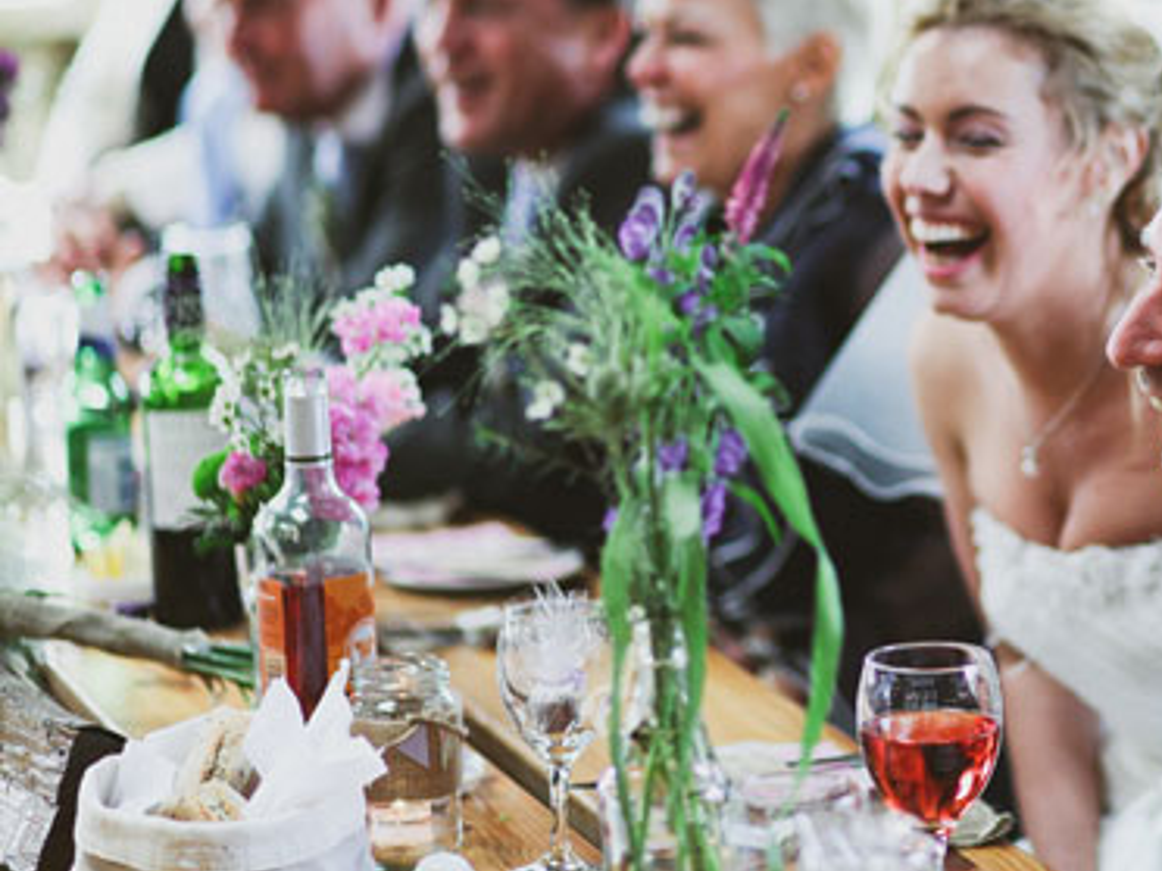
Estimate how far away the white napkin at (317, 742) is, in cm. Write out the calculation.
Edge pixels: (243, 811), (386, 768)
Physical span ~ 9.1 cm
Span in the image = sqrt((386 - 243)**2 + (811 - 768)**2) = 149 px
Focal length ~ 5550 px
Depth = focal length * physical span / span in the image = 5550 * 9.1 / 149 = 339.0 cm
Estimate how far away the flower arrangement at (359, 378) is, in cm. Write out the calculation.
Edge pixels: (410, 269), (206, 543)
Physical span ~ 22.9 cm
Span in the image = sqrt((410 - 206)**2 + (543 - 269)**2) = 342 px
Depth = focal length * physical span / span in the image = 5550 * 22.9 / 342 = 371.6 cm
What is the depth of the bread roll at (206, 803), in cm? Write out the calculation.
Edge pixels: (156, 808), (244, 808)
Physical span ~ 5.3 cm
Span in the image = 244 - 156 = 88 px
Depth = focal length * physical span / span in the image = 5550 * 5.3 / 88 = 334.3 cm
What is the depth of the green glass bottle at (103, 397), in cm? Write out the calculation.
Edge pixels: (84, 274), (101, 542)
Physical span ~ 21.1 cm
Span in the image = sqrt((101 - 84)**2 + (542 - 274)**2) = 269 px
Depth = focal length * physical span / span in the image = 5550 * 21.1 / 269 = 435.3 cm
